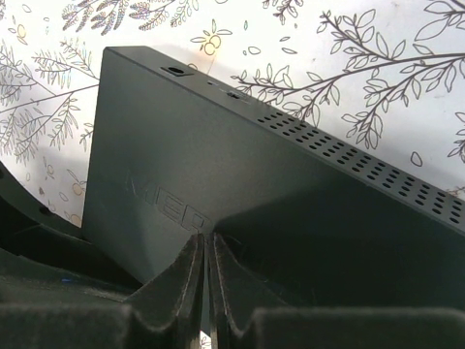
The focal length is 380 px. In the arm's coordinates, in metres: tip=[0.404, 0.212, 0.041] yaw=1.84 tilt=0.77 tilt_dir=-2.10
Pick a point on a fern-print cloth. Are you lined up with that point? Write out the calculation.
Fern-print cloth: at (390, 51)
Where the gripper would land, going straight down: (208, 241)
Gap right in the image ≈ 0.051 m
Gap up in the image ≈ 0.070 m
Image right, in the arm's axes = (cos(yaw), sin(yaw)) = (cos(1.84), sin(1.84)) = (-0.266, 0.964)
Image up, in the arm's axes = (-sin(yaw), cos(yaw)) = (-0.964, -0.266)
Move = gap right × image right + gap up × image up = 0.051 × (-0.266, 0.964) + 0.070 × (-0.964, -0.266) = (-0.081, 0.031) m
New position = tip + move = (0.404, 0.212) + (-0.081, 0.031) = (0.323, 0.243) m
Length of the move = √((-0.081)² + 0.031²) = 0.087 m
Lined up (within 0.02 m)? 0.087 ≥ 0.02, so no
